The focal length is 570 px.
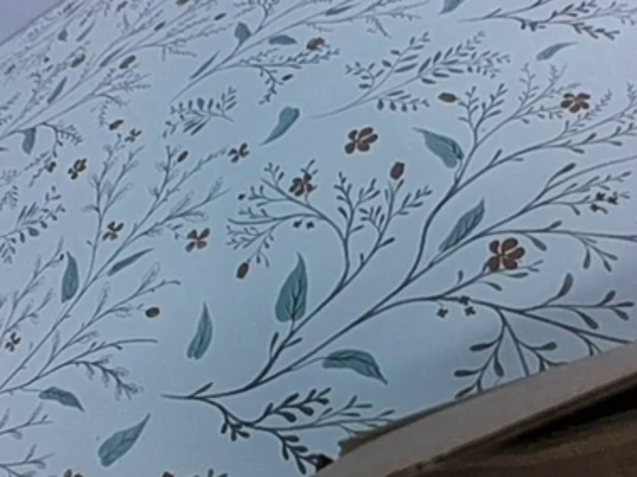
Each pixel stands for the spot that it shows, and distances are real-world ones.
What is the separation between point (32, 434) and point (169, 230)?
0.127 meters

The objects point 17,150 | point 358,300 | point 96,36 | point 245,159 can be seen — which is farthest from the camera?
point 96,36

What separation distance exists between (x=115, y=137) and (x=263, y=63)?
10.9 centimetres

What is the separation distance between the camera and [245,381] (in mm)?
227

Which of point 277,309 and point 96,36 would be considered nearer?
point 277,309

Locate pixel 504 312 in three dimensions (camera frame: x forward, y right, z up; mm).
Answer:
(203, 69, -27)

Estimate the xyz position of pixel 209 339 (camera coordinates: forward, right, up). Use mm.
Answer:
(245, -47, -44)

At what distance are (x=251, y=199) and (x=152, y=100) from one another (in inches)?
5.43

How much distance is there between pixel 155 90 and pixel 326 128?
148 mm

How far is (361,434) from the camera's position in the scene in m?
0.197

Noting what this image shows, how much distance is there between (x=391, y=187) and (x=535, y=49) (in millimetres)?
109

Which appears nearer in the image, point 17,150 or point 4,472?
point 4,472

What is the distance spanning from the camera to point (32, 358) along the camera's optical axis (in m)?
0.280

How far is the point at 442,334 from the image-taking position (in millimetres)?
208

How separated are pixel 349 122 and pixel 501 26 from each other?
101 millimetres

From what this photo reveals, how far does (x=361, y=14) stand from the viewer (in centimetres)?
33.6

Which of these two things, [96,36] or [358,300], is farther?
[96,36]

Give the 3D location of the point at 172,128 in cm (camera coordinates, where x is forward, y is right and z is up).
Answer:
(33.9, -8.9, 6.7)

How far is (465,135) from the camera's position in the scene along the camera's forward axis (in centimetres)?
25.6

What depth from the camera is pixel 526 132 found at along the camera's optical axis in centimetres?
24.5

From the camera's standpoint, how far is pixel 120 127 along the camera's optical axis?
0.365m

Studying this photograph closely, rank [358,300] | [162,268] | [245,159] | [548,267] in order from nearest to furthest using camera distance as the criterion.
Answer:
1. [548,267]
2. [358,300]
3. [162,268]
4. [245,159]

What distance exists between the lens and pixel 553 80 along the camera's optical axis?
255 mm
